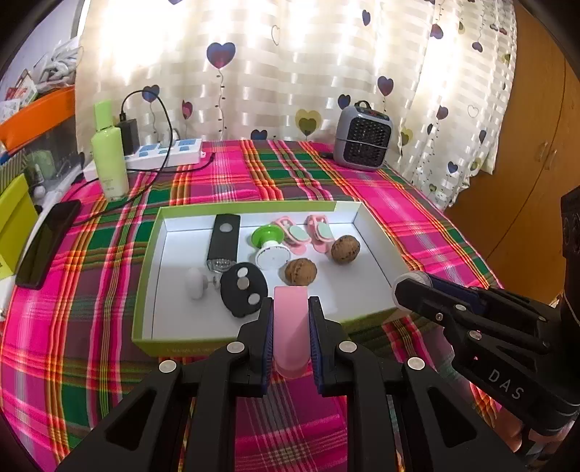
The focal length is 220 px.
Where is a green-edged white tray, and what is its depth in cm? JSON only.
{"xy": [250, 209], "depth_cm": 23.5}
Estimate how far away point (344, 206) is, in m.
0.266
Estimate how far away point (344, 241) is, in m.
0.222
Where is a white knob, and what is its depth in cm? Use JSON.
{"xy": [196, 282], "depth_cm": 16.7}
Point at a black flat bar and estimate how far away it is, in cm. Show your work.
Pixel: (225, 240)
Endpoints: (209, 242), (238, 244)
Span in the image = √((238 - 209)² + (244 - 242)²) = 29 px
Real span ≈ 2.7 cm
Distance = focal length · real span / span in the image = 220 · 2.7 / 29 = 20.5 cm
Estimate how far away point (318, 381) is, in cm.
6.9
